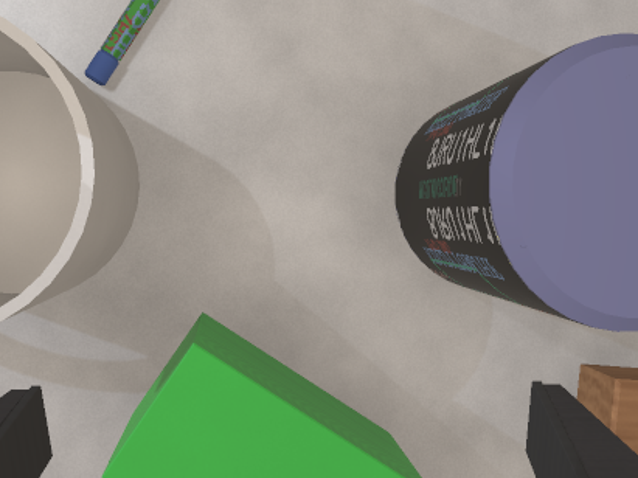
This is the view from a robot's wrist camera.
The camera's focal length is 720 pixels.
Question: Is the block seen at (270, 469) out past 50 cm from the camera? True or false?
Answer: false

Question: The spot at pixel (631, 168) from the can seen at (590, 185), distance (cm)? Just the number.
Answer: 1.1

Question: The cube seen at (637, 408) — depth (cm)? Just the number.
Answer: 25.9

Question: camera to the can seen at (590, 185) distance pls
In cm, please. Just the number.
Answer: 16.9

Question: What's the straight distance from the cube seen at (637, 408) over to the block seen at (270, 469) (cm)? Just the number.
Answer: 14.0

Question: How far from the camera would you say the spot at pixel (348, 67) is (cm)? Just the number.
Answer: 27.2

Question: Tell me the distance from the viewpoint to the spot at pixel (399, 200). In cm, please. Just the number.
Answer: 26.3

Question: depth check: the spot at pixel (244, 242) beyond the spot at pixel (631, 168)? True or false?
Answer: true

